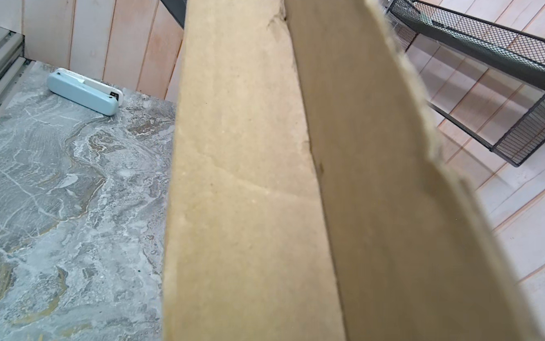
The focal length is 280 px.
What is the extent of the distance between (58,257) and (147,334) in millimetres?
112

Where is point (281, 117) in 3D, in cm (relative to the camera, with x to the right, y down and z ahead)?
(0.3, -1.7, 9.3)

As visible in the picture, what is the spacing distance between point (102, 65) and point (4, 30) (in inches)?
6.42

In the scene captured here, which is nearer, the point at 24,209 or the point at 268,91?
the point at 268,91

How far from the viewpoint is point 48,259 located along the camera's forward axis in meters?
0.249

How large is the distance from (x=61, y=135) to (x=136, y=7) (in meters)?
0.321

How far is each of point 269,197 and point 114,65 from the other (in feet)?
2.185

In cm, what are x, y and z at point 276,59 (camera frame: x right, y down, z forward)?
(0.1, -3.9, 10.5)

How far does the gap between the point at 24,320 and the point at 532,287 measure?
65.2 cm

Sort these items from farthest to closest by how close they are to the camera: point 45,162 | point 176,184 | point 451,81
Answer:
1. point 451,81
2. point 45,162
3. point 176,184

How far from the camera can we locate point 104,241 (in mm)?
291

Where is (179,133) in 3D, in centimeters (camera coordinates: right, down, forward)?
(-2.9, -1.1, 8.4)

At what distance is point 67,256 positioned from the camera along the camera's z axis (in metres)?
0.260

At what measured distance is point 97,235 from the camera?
29.1 centimetres

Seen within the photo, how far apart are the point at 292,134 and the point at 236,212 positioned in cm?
3.1

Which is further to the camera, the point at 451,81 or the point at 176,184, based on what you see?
the point at 451,81

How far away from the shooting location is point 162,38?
0.603 metres

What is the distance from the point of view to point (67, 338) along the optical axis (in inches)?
8.46

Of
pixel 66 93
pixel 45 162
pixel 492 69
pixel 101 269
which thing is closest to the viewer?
pixel 101 269

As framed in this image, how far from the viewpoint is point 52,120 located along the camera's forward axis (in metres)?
0.388

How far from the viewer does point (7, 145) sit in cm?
31.9

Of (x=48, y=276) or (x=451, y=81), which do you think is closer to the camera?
(x=48, y=276)

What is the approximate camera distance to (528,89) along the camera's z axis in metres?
0.504
